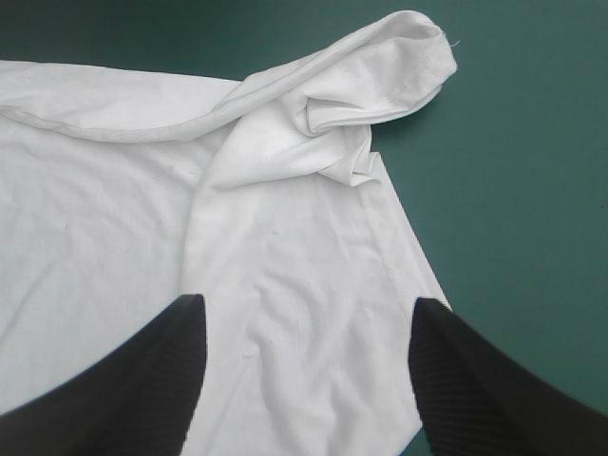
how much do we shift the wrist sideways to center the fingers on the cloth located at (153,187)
left by 4.6 in
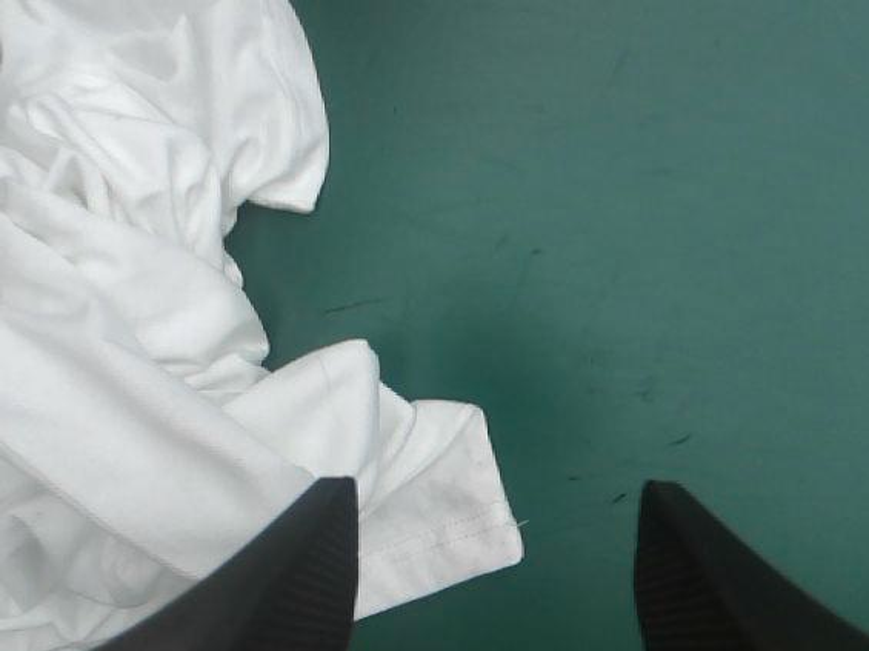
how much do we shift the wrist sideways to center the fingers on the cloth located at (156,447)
left by 3.7 in
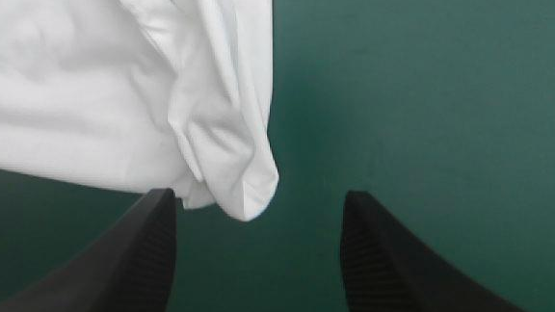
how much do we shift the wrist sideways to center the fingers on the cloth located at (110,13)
left by 3.3 in
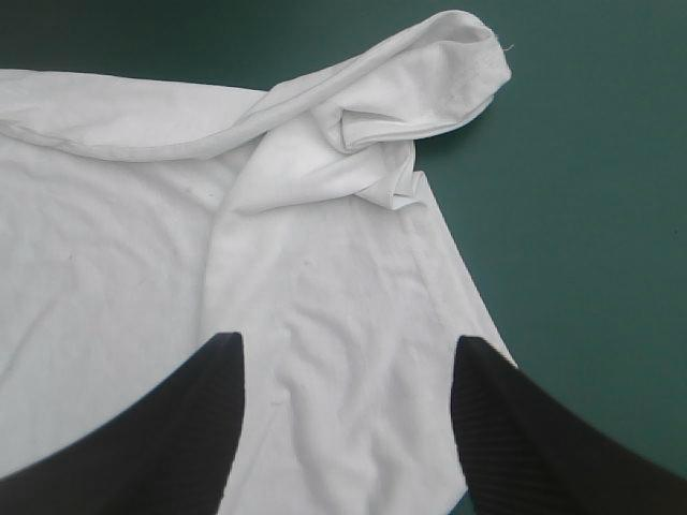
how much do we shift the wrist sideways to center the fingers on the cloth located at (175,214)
left by 4.5 in
